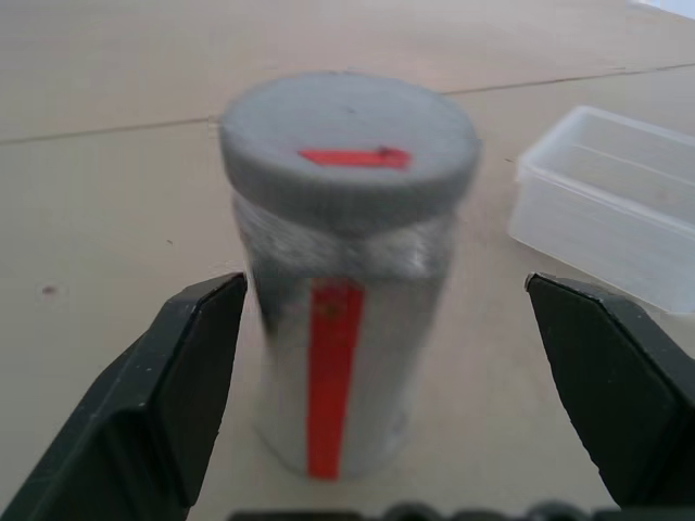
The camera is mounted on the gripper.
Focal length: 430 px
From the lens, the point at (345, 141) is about 2.9 inches away.
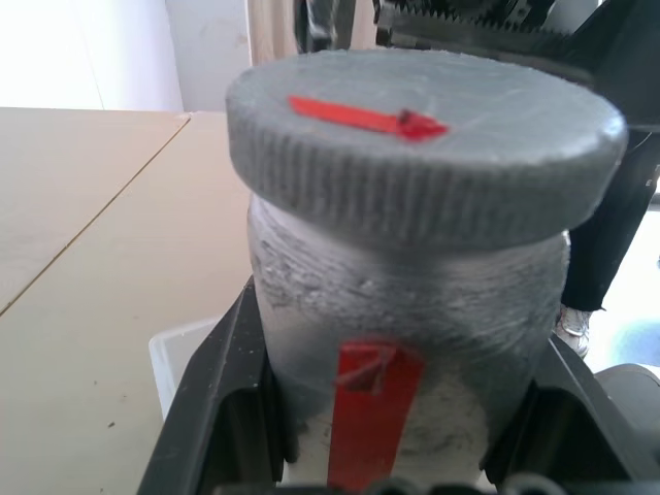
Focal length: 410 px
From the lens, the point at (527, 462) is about 2.5 inches away.
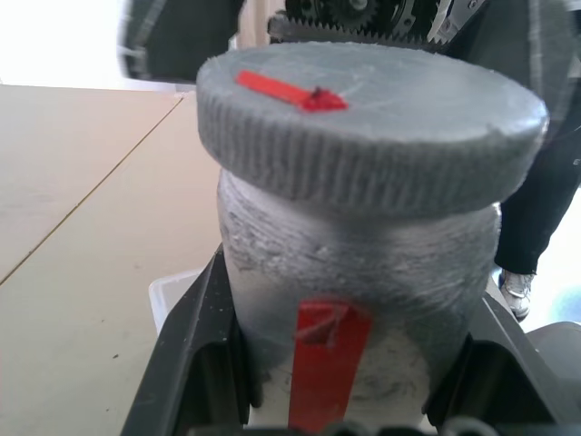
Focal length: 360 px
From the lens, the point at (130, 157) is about 17.5 inches away.
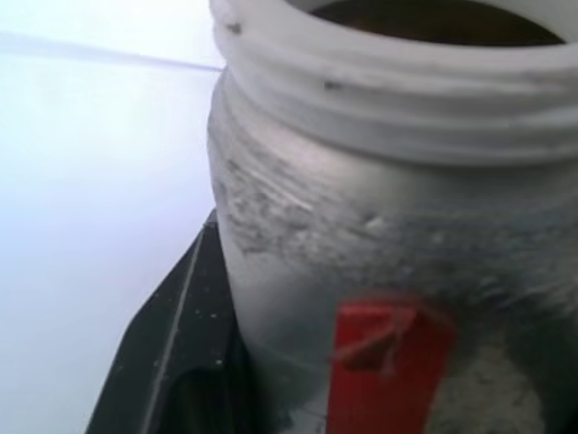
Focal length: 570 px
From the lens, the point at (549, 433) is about 2.5 inches away.
